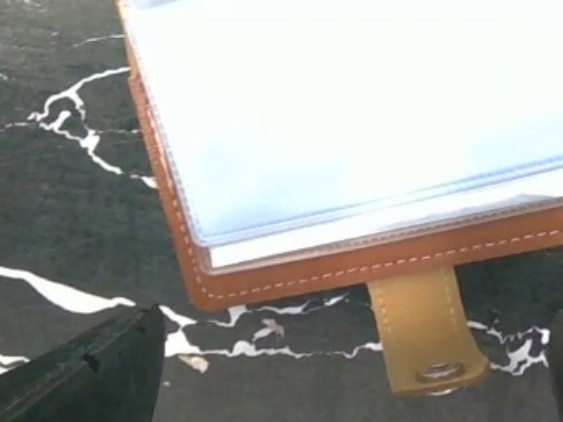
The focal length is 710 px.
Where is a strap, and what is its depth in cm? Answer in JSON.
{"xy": [418, 332], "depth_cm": 17.3}
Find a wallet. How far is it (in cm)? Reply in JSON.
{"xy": [373, 95], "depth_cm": 15.2}
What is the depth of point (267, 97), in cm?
15.3
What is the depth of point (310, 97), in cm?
15.2
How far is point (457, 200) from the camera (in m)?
0.157
